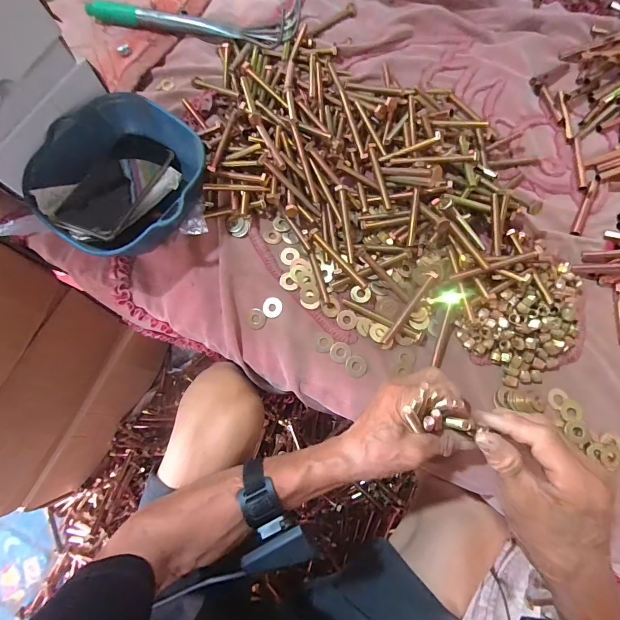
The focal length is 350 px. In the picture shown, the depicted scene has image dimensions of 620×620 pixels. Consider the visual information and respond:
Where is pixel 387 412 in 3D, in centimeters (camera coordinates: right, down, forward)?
(7.5, 10.0, 34.2)

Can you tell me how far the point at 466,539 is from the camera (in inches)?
17.70

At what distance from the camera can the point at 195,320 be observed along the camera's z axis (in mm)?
429

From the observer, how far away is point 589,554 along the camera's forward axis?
253 millimetres

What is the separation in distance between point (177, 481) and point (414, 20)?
2.406 ft

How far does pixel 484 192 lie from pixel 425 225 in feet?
0.266

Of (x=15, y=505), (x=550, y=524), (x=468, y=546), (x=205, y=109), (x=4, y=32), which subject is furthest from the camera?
(x=15, y=505)

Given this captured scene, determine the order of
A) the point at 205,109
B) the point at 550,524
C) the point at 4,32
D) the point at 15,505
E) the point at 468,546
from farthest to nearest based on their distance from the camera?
the point at 15,505
the point at 205,109
the point at 468,546
the point at 4,32
the point at 550,524

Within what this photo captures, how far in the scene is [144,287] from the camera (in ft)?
1.448

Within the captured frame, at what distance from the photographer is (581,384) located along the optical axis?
42.3cm

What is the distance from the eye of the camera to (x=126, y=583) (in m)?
0.284

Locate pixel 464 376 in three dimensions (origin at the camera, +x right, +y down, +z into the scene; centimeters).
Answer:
(18.3, 7.8, 42.0)

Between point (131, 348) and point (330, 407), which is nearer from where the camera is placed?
point (330, 407)

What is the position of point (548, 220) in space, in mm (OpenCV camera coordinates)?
(323, -122, 478)

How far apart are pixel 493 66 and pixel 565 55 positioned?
11.7 centimetres

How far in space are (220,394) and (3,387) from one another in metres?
0.317

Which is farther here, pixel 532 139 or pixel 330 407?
pixel 532 139

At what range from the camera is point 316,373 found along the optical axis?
421mm

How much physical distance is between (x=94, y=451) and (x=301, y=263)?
0.642 m

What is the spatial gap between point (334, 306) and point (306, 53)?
1.331 feet

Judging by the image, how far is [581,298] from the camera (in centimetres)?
44.5

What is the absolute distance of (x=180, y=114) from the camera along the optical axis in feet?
1.588

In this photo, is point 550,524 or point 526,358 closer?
point 550,524
